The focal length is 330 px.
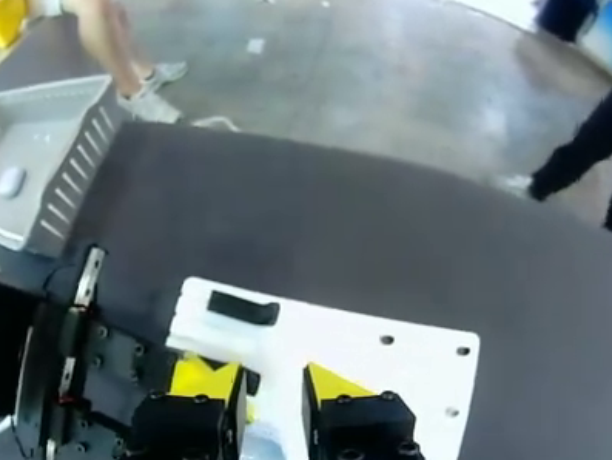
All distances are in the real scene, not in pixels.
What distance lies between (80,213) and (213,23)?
1.829 meters

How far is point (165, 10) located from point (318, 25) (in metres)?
1.130

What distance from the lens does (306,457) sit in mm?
235

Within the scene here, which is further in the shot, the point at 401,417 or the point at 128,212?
the point at 128,212

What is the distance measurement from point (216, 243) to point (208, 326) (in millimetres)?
84

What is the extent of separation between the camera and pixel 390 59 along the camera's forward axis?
4.911 feet

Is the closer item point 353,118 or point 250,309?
point 250,309

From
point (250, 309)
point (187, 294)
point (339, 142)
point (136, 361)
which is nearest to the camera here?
point (136, 361)

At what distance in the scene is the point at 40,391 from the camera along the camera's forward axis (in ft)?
0.317

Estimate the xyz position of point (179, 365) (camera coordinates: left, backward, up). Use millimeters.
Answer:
(50, -115, -53)

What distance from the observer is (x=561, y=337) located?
0.277 metres

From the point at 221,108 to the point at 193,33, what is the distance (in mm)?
751

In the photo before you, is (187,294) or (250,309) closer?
(250,309)

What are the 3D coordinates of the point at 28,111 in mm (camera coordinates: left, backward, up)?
(458, -372, 209)

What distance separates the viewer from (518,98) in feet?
4.686

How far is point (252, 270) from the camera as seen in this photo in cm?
30.8

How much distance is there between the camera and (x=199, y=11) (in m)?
1.728

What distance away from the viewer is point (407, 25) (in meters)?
1.654

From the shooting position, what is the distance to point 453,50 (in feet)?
5.136

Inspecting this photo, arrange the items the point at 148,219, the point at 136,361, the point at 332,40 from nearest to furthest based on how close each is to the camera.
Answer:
the point at 136,361 < the point at 148,219 < the point at 332,40

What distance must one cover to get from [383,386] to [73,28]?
1097 millimetres

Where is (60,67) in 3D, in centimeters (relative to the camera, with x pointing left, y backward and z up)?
(65.6, -62.2, 46.2)

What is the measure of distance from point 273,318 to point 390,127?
4.010 feet
